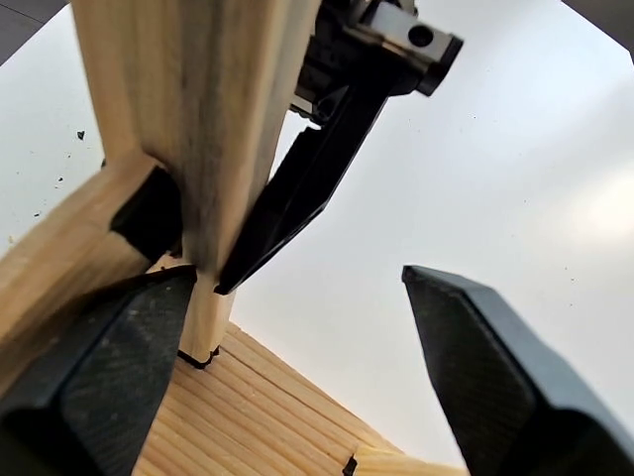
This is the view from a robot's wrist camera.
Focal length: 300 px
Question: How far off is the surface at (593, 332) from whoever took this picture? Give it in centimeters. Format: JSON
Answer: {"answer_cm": 30.8}

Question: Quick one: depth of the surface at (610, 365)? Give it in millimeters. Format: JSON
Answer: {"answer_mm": 301}

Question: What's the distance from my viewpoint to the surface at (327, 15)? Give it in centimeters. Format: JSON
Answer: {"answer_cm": 7.8}

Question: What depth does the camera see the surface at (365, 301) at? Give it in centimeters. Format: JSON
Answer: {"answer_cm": 23.7}

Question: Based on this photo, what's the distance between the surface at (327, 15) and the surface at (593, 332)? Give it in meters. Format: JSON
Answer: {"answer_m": 0.394}

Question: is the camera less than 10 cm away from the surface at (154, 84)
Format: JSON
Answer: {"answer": true}

